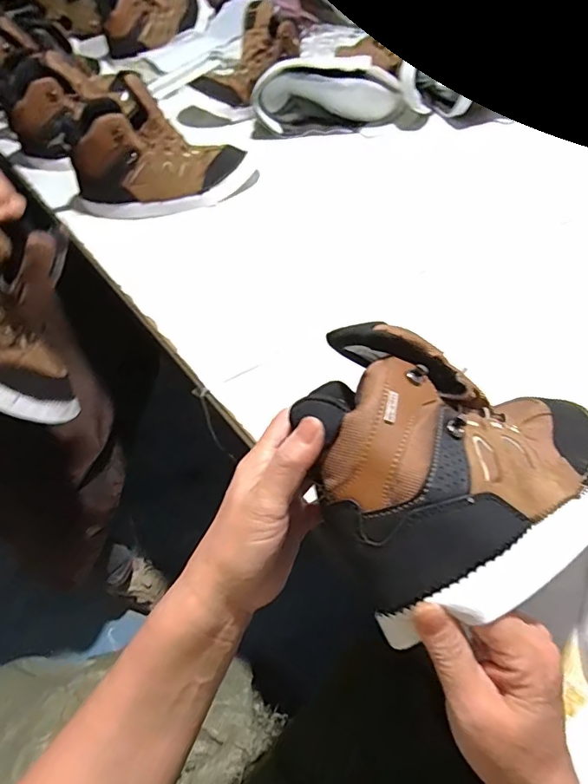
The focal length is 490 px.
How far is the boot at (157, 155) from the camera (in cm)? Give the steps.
Edges: (73, 168), (256, 169)
Actual span ≈ 27.9 cm
Span in the image = √((256 − 73)² + (169 − 168)²) = 183 px
Depth = focal length × actual span / span in the image = 490 × 27.9 / 183 = 74.7 cm
